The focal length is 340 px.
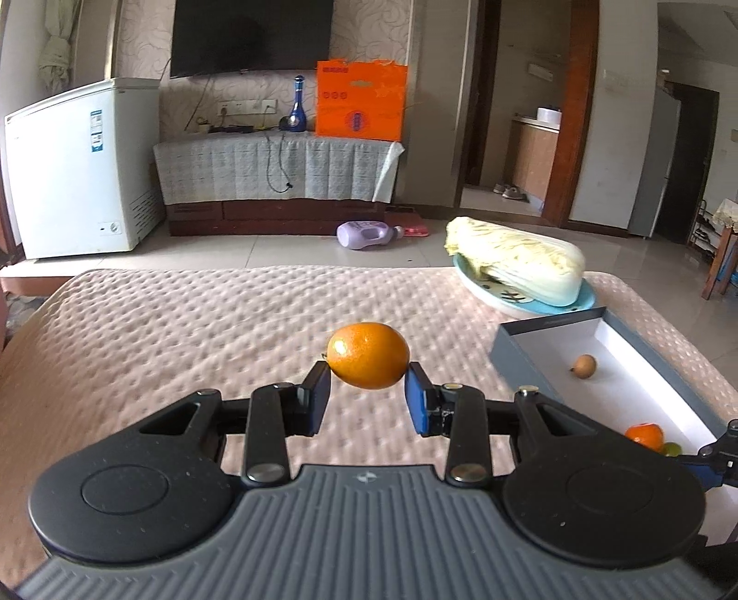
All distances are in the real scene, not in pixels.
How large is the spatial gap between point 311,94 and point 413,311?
171.6 cm

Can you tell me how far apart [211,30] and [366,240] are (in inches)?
59.10

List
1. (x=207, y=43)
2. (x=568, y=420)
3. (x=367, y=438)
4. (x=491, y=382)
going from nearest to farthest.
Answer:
(x=568, y=420), (x=367, y=438), (x=491, y=382), (x=207, y=43)

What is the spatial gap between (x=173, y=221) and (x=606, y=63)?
10.208ft

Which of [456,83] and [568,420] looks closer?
[568,420]

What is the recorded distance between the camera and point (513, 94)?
2876 mm

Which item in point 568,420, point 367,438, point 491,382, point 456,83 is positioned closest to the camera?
point 568,420

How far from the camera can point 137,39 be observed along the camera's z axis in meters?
1.302

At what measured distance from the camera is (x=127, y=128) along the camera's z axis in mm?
1185

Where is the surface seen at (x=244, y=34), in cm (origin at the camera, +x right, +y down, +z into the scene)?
(-67.5, -139.2, 141.3)

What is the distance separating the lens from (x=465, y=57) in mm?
1671

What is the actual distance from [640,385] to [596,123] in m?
2.576

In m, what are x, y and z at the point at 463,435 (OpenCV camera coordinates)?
(0.023, 0.035, 0.075)

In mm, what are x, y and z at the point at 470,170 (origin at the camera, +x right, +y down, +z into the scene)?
(1037, -1208, 3254)

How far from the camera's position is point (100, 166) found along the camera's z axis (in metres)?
1.144

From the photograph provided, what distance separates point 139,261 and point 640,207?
12.624 ft

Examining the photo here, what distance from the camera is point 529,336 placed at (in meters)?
0.317

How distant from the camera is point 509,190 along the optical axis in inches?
118.99

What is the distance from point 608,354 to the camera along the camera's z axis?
33.0cm

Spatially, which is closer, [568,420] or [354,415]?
[568,420]

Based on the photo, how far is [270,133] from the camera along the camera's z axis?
5.176 ft

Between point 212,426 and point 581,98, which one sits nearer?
point 212,426

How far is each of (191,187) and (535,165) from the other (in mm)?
2849
